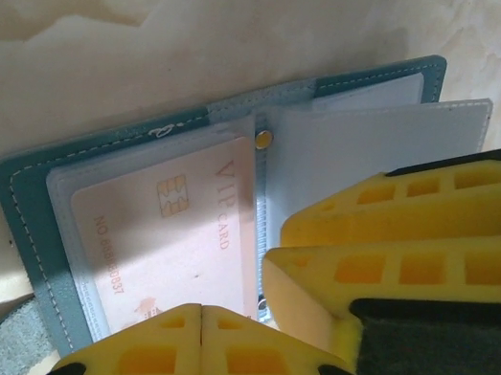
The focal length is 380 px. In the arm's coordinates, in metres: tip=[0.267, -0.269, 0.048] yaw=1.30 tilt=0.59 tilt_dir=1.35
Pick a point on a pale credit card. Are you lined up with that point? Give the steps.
Pale credit card: pixel (165, 229)
Spot straight below the gripper: (153, 270)
Gap right in the picture ≈ 0.004 m
Gap up in the picture ≈ 0.014 m
Picture right, in the arm's axes = (cos(yaw), sin(yaw)) = (cos(1.30), sin(1.30)) = (0.267, 0.964)
Picture up, in the arm's axes = (-sin(yaw), cos(yaw)) = (-0.964, 0.267)
Move = gap right × picture right + gap up × picture up = 0.004 × (0.267, 0.964) + 0.014 × (-0.964, 0.267) = (-0.012, 0.008) m
Goal = tip + move = (0.267, -0.269) + (-0.012, 0.008) = (0.255, -0.261) m
Distance to move = √((-0.012)² + 0.008²) = 0.014 m
Lined up (within 0.02 m)? 0.014 < 0.02, so yes
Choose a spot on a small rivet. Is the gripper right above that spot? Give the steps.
Small rivet: pixel (263, 140)
Spot straight below the gripper: (153, 270)
Gap right in the picture ≈ 0.043 m
Gap up in the picture ≈ 0.034 m
Picture right, in the arm's axes = (cos(yaw), sin(yaw)) = (cos(1.30), sin(1.30)) = (0.267, 0.964)
Picture up, in the arm's axes = (-sin(yaw), cos(yaw)) = (-0.964, 0.267)
Move = gap right × picture right + gap up × picture up = 0.043 × (0.267, 0.964) + 0.034 × (-0.964, 0.267) = (-0.021, 0.051) m
Goal = tip + move = (0.267, -0.269) + (-0.021, 0.051) = (0.246, -0.218) m
Distance to move = √((-0.021)² + 0.051²) = 0.055 m
Lined up (within 0.02 m)? 0.055 ≥ 0.02, so no
